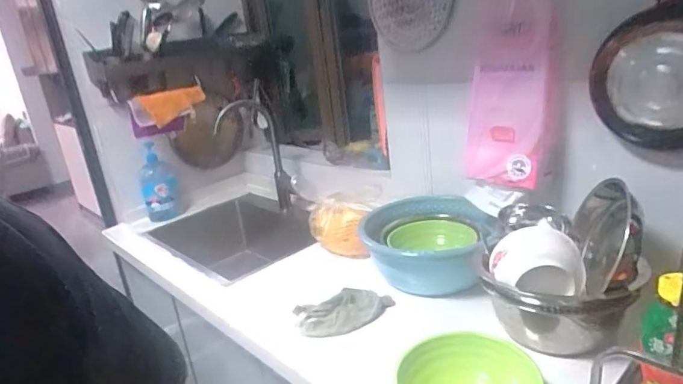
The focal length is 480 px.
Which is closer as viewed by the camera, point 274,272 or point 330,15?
point 274,272

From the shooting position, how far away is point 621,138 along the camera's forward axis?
828 mm

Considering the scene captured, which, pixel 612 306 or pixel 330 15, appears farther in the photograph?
pixel 330 15

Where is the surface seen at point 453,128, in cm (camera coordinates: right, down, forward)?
(27.6, -15.7, 118.6)

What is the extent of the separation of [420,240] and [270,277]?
38.4cm

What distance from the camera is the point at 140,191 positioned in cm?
167.0

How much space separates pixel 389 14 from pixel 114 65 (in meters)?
0.916

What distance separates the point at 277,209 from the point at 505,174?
95.4 centimetres

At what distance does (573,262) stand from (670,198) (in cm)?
26.1

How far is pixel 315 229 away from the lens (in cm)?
123.6

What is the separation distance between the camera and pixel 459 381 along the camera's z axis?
2.357ft

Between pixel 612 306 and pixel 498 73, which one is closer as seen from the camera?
pixel 612 306

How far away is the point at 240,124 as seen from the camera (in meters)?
1.824

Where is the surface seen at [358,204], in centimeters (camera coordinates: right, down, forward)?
(4.2, 3.1, 121.0)

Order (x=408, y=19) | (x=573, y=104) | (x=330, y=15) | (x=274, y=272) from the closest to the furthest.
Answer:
(x=573, y=104), (x=408, y=19), (x=274, y=272), (x=330, y=15)

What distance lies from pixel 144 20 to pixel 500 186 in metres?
1.320

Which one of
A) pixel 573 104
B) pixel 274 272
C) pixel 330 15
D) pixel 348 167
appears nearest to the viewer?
pixel 573 104

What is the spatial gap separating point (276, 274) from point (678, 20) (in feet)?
3.098

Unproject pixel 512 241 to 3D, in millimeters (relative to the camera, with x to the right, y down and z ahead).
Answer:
(287, 83, 802)

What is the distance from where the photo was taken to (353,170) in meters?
1.503

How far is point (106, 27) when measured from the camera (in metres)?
1.539

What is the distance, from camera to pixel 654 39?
727mm

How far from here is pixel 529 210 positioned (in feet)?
2.935
